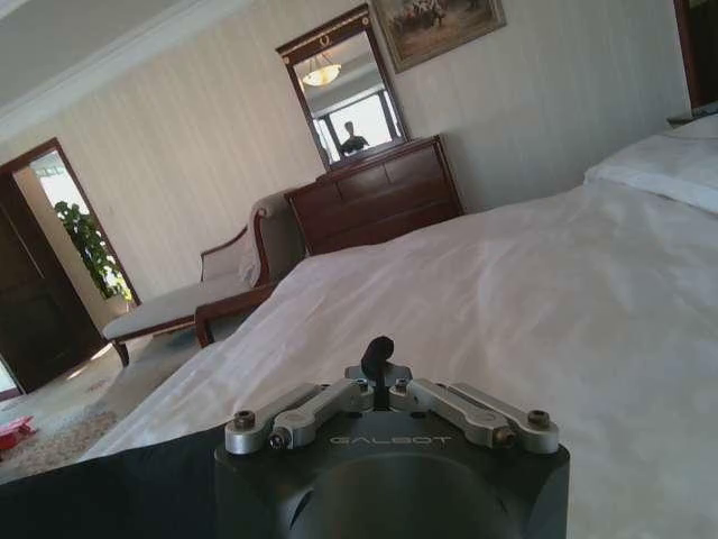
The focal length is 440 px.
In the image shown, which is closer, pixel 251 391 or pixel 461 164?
pixel 251 391

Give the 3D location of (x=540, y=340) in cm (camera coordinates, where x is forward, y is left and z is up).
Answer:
(56.7, -24.1, -8.7)

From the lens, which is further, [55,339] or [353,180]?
[55,339]

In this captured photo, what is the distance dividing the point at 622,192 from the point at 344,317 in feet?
2.436

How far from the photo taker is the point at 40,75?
3.617m

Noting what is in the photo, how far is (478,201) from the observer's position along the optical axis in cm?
333.5

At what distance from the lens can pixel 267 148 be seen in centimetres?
357.9

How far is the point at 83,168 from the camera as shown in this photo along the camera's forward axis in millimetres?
4029

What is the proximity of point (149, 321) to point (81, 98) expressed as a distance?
2088 millimetres

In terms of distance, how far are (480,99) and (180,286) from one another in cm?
311.4

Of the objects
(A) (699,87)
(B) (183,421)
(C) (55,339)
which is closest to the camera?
(B) (183,421)

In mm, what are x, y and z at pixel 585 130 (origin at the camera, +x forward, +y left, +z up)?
(3017, -1599, 987)

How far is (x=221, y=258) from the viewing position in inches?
150.48

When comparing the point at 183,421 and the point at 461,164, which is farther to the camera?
the point at 461,164

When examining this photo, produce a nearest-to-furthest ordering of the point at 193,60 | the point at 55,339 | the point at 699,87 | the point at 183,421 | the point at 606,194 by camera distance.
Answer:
the point at 183,421 < the point at 606,194 < the point at 699,87 < the point at 193,60 < the point at 55,339

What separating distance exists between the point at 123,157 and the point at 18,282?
1.631 meters

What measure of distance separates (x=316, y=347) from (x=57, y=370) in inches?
178.66

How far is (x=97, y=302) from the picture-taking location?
191.89 inches

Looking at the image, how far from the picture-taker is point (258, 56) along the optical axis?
3362 millimetres

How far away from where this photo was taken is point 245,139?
141.73 inches

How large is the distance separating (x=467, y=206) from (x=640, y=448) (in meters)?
3.123

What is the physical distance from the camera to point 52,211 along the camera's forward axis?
4.524 m

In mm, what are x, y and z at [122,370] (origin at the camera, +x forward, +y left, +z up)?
(3601, 1907, -798)
